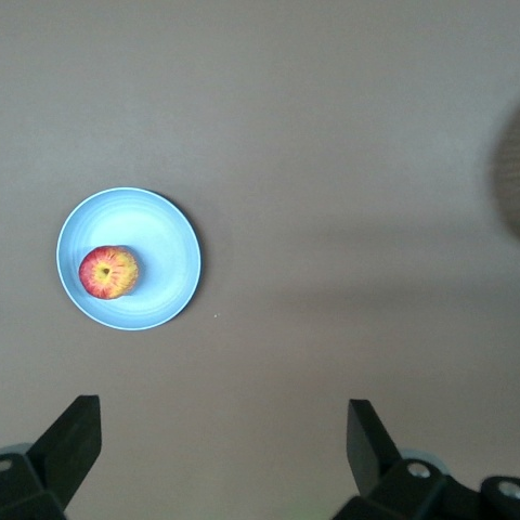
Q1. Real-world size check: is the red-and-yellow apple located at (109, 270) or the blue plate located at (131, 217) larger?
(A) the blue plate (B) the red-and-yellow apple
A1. A

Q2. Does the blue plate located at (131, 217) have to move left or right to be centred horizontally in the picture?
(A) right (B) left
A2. A

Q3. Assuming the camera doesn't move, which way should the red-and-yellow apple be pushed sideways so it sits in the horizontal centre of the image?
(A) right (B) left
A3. A

